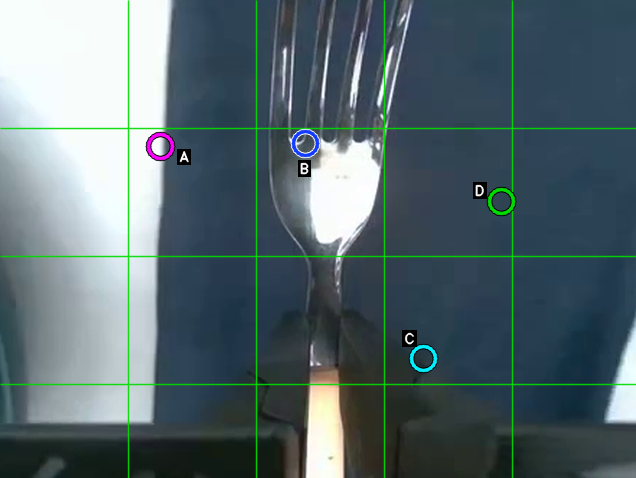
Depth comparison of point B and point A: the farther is point A.
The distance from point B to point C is 7 cm.
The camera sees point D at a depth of 12 cm.
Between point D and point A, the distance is 9 cm.
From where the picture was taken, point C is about 13 cm away.
